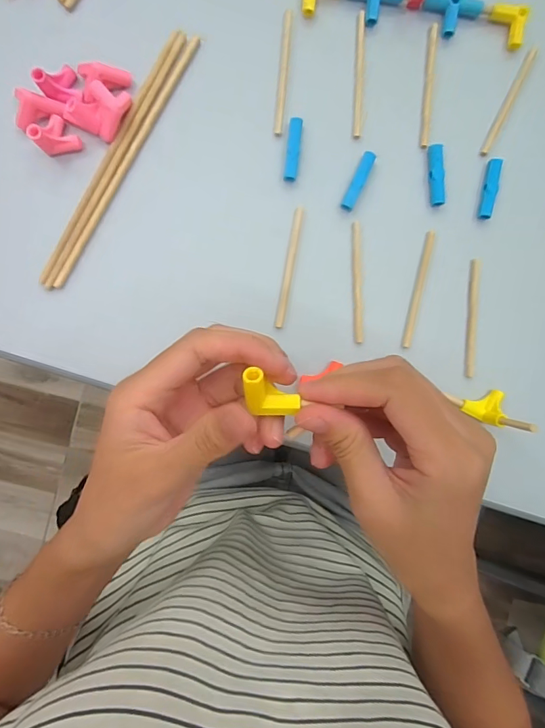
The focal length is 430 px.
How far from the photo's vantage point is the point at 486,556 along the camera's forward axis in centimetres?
108.3

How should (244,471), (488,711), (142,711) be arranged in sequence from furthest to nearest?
(244,471), (488,711), (142,711)

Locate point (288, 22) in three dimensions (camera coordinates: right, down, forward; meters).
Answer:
(0.012, -0.241, 0.308)

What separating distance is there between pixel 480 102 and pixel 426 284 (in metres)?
0.140

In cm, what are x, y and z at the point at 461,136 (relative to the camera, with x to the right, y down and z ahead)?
(13.8, -16.6, 31.3)

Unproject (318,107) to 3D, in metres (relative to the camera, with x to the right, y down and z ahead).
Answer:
(0.034, -0.185, 0.313)

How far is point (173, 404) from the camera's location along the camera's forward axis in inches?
8.90

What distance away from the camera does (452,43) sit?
0.315 meters

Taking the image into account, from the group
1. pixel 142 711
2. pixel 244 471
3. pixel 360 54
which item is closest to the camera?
pixel 142 711

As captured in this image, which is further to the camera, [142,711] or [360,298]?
[360,298]

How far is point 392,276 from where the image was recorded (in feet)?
1.035

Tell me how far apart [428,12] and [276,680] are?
0.446 metres

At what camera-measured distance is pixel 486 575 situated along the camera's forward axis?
110.8cm

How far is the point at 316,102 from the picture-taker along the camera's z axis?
31.3 centimetres

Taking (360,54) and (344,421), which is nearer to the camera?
(344,421)

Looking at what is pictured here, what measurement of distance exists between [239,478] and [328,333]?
234 millimetres

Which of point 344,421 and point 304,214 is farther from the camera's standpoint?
point 304,214

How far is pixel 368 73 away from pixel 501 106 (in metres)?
0.102

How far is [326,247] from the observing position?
0.313 meters

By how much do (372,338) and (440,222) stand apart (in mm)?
99

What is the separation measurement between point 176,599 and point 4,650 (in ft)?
0.455

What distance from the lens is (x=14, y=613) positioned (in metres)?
0.271

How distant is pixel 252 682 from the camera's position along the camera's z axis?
21.9cm
